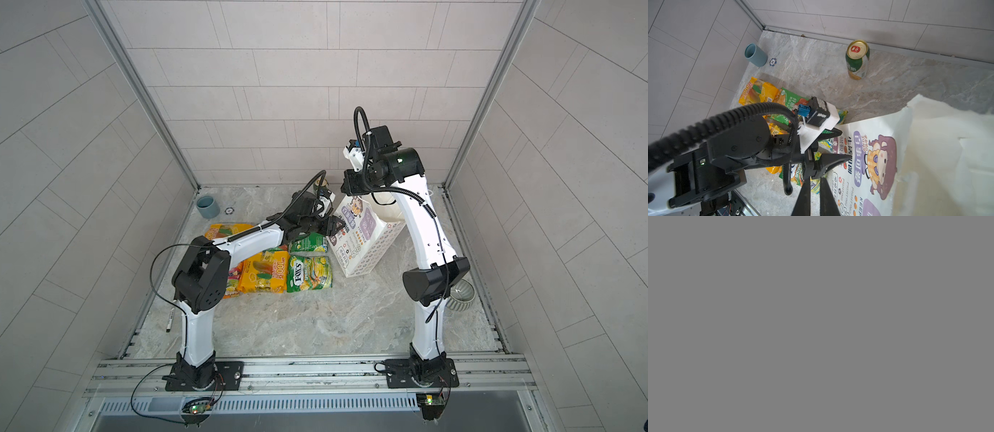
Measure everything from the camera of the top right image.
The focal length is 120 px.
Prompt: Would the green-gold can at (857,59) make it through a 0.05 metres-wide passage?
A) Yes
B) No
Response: B

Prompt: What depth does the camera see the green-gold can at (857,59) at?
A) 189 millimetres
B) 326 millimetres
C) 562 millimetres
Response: B

